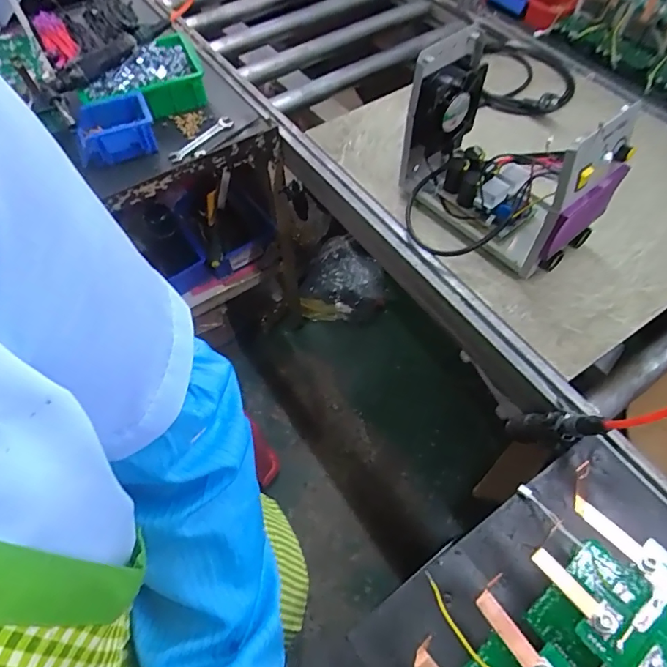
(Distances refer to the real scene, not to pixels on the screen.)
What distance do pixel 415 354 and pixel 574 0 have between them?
95.0 cm

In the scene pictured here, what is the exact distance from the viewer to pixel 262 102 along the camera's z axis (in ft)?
3.401

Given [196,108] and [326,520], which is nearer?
[196,108]

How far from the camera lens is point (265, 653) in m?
0.311

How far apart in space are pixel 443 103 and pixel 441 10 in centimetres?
77.4

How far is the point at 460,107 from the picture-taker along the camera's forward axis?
2.491ft

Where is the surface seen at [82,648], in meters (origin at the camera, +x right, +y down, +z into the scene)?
(-0.100, 0.125, 0.185)

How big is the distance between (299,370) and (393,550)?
57.7cm

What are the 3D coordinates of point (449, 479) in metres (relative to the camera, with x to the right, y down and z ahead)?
(0.315, 0.400, 1.275)

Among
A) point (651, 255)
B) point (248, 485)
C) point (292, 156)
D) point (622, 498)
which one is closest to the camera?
point (248, 485)

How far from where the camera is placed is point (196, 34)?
1211mm

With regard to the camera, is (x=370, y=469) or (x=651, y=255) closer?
(x=651, y=255)

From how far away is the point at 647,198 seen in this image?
84.6 cm

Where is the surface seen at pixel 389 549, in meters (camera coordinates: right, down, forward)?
(0.140, 0.546, 1.179)

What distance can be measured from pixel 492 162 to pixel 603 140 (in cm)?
21.3

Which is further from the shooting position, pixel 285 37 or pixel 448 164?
pixel 285 37

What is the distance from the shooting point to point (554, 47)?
108.4cm

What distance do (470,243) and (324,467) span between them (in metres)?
0.798

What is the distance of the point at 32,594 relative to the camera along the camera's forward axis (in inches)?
6.23

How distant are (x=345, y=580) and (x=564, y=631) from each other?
0.791m

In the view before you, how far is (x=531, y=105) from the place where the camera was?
37.04 inches

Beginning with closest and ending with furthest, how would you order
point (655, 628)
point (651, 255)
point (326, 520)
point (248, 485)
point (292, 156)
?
1. point (248, 485)
2. point (655, 628)
3. point (651, 255)
4. point (292, 156)
5. point (326, 520)

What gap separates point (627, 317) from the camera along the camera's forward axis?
0.697 m
